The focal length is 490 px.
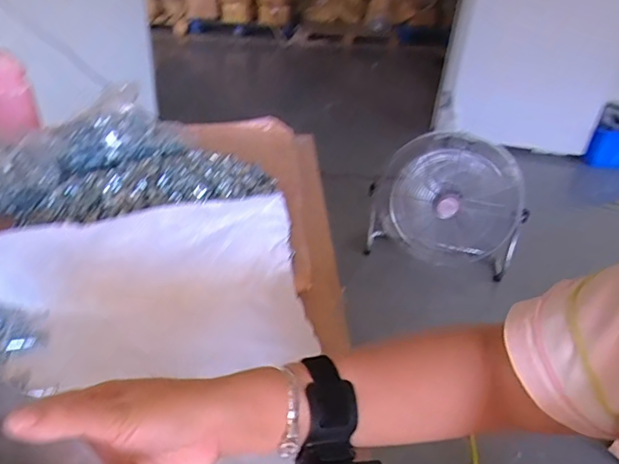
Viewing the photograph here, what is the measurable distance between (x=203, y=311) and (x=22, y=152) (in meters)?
0.403

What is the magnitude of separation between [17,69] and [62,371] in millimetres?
590

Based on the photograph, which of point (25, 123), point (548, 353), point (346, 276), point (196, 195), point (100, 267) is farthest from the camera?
point (346, 276)

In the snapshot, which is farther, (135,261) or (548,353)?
(135,261)

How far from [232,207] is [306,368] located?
269mm

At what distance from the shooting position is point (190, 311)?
58.1cm

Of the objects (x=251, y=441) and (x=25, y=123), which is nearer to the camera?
(x=251, y=441)

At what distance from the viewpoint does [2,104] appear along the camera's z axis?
2.808 feet

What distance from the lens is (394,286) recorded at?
1.892 meters

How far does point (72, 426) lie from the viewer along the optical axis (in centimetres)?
28.8

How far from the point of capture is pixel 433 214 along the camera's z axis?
1.685m

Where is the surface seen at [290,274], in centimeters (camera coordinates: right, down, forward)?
(-2.4, 5.2, 60.2)

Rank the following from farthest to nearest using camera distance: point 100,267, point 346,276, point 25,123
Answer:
point 346,276 > point 25,123 > point 100,267

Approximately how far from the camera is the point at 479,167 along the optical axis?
1.659 m

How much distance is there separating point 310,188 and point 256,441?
1.827ft

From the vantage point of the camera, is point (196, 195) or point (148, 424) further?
point (196, 195)

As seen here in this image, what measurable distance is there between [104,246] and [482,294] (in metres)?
1.595

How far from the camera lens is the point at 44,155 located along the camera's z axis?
748 millimetres

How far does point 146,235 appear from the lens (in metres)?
0.569

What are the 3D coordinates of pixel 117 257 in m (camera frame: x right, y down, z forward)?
(-0.222, 0.030, 0.563)

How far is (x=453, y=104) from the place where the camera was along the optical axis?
2.474m

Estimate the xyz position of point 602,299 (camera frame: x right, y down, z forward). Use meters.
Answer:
(0.160, 0.037, 0.273)

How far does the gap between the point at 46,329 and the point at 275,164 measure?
1.700 feet
